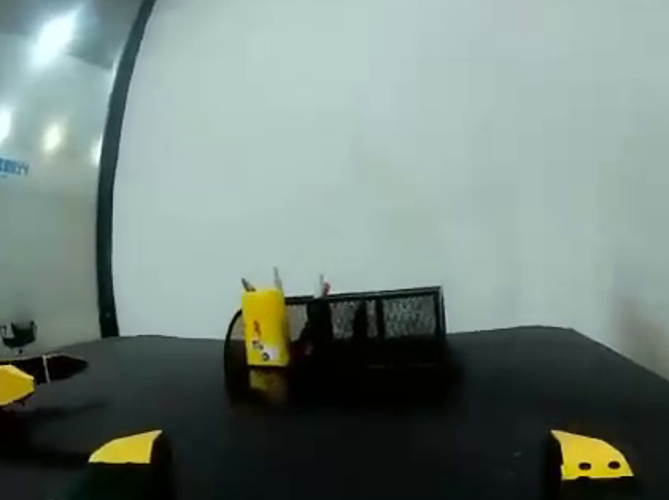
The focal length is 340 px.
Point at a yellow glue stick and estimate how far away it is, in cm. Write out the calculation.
Location: (266, 329)
Edge pixels: (262, 290), (268, 366)
Apparent size = √((268 − 262)² + (366 − 290)²) = 76 px
Actual size ≈ 8.2 cm
Distance from the camera = focal length × actual size / apparent size = 340 × 8.2 / 76 = 36.7 cm
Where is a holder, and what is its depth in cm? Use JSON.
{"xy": [366, 326], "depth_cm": 38.3}
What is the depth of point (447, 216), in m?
0.61
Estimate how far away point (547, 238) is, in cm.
55.1
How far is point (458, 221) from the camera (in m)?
0.60
